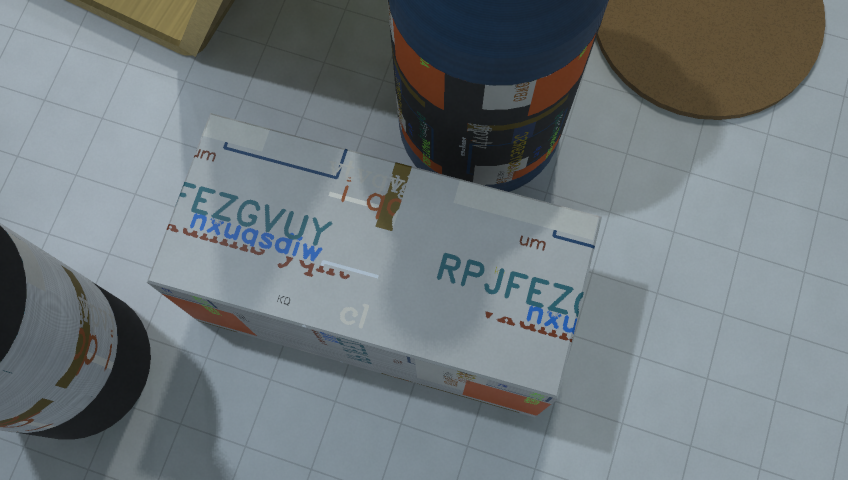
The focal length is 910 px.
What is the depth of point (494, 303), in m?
0.295
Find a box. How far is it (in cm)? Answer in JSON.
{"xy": [378, 264], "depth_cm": 29.9}
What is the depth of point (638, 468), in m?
0.348
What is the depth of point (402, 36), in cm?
28.1
